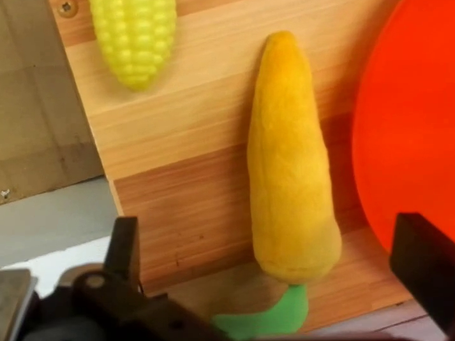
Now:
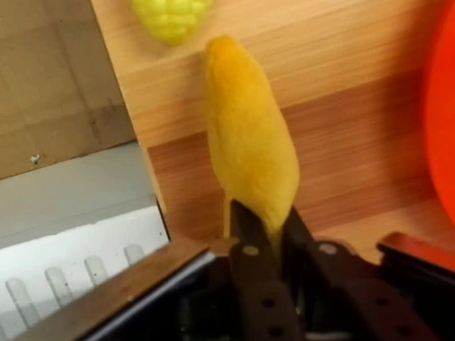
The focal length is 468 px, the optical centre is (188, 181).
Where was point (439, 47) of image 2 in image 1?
[363, 95]
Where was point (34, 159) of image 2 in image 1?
[4, 194]
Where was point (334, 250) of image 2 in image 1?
on the gripper
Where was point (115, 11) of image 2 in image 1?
[87, 60]
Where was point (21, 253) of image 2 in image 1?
out of view
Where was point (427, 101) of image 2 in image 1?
[356, 140]
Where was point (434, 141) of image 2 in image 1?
[365, 175]
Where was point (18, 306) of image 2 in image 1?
out of view
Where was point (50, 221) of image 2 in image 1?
[20, 250]
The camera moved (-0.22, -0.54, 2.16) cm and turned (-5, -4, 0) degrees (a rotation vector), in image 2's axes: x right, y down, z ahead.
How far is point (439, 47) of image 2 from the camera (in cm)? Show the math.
Same point in image 1: (363, 95)
Lens distortion: small
Corrected for the turn = (363, 95) rotated by (5, 4, 0) degrees = (405, 49)
Shift in x = 405 - 439 = -34 px
Pixels from centre = 405 - 188 = 217 px
Depth = (focal length * move right - pixels from centre * move ahead) / shift = (468 * (-0.22) - 217 * 2.16) / (-34) = (-102.96 - 468.72) / (-34) = -571.68 / (-34) = 16.8 cm
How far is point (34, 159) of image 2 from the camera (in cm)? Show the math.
Same point in image 1: (4, 194)
Lens distortion: small
Corrected for the turn = (4, 194) rotated by (5, 4, 0) degrees = (41, 153)
Shift in x = 41 - 34 = 7 px, too small to triangulate
Depth ~ 29.9 cm
